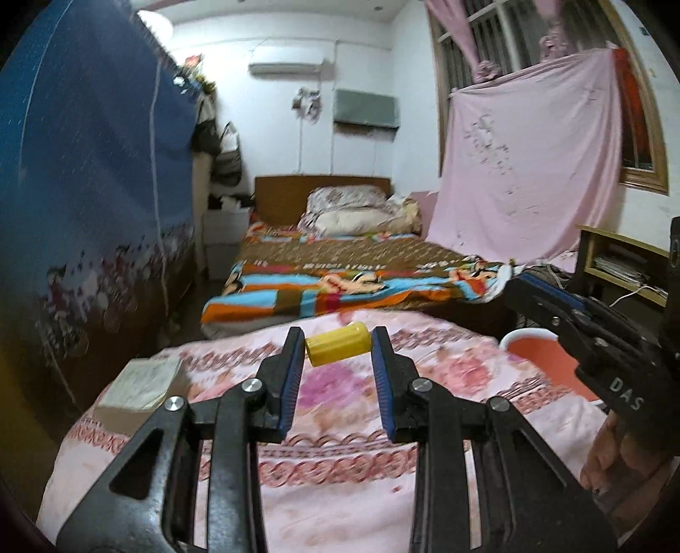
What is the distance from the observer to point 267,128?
7.611 ft

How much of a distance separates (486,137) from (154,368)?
190.8 cm

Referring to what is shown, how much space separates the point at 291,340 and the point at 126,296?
98.4 cm

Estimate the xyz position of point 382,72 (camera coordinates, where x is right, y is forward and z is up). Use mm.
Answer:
(544, 2370, 2315)

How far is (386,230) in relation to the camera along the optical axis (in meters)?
2.18

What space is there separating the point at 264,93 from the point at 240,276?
2.27 meters

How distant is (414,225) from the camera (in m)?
2.25

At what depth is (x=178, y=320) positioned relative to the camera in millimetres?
1290

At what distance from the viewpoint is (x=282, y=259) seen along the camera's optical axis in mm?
1333

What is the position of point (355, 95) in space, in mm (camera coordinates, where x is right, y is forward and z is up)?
(212, 2331, 1878)

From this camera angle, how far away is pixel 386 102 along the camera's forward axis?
240.3 cm

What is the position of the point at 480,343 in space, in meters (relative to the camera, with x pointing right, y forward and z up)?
(0.216, 0.339, -0.107)

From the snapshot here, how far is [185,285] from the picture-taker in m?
1.43

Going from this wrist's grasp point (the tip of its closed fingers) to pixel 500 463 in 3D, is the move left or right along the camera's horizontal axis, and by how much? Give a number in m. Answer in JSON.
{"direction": "right", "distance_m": 0.042}

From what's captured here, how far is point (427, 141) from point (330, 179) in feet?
3.37

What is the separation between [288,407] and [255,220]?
2286 mm

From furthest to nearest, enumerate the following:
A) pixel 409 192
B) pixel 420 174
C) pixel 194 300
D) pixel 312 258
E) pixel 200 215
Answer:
pixel 409 192 → pixel 420 174 → pixel 200 215 → pixel 194 300 → pixel 312 258

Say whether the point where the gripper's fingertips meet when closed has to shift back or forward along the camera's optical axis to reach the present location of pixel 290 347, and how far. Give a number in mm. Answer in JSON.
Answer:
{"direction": "back", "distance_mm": 29}

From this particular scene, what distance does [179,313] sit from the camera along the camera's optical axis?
4.337ft

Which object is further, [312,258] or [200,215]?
[200,215]

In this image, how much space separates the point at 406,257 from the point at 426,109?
5.027 feet

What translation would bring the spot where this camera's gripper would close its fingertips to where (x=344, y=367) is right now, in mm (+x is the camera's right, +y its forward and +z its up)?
(10, 171, -82)

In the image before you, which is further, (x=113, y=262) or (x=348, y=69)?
(x=348, y=69)

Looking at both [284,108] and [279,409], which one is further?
[284,108]

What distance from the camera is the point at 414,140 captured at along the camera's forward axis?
2228 mm

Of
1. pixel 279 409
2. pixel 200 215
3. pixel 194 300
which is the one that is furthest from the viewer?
pixel 200 215

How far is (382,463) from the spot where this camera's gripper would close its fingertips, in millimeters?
137
